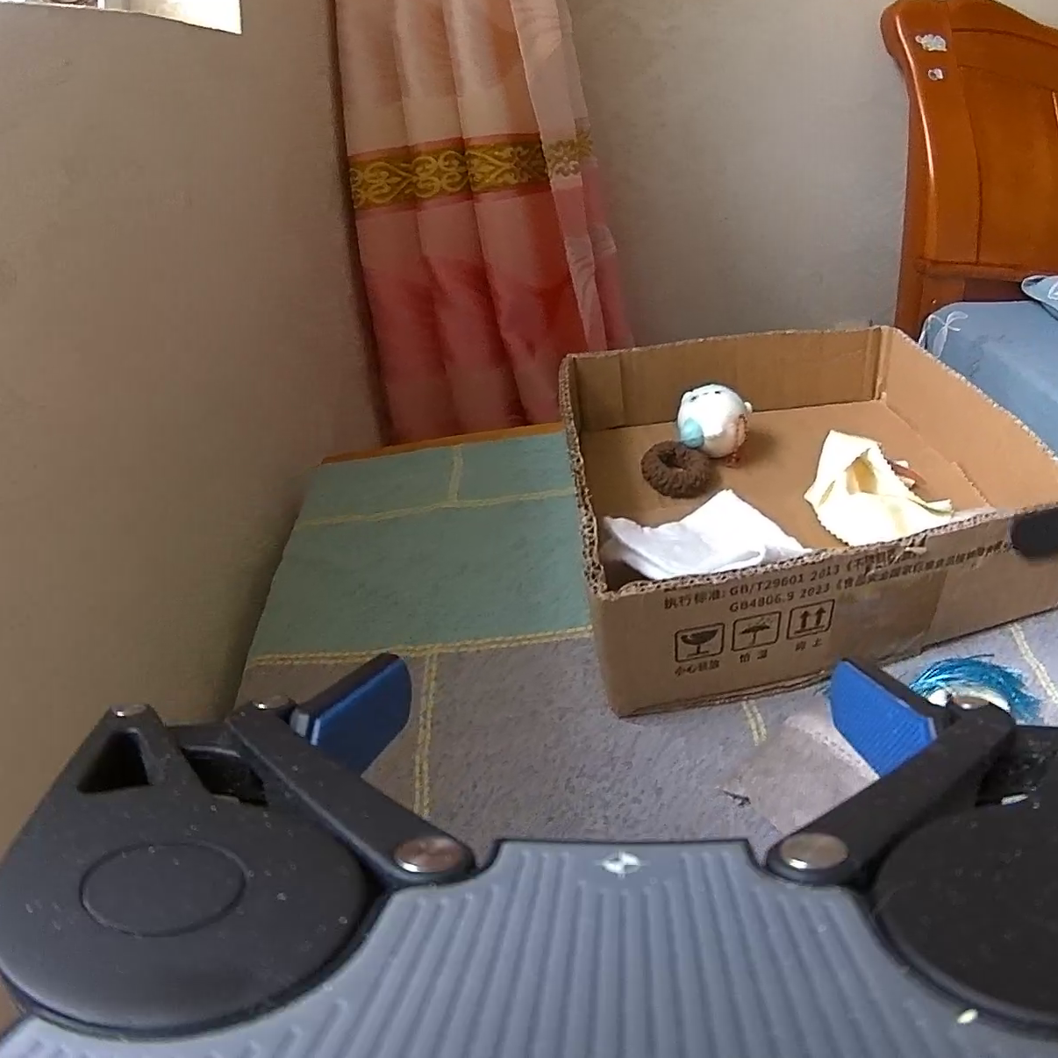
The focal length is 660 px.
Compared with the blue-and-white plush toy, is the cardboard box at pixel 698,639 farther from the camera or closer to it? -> Closer.
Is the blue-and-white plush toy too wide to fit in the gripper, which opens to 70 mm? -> No.
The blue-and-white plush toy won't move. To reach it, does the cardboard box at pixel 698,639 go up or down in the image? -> Up.
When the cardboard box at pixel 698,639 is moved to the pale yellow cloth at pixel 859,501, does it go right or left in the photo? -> Right.
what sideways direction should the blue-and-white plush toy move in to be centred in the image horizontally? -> Left.
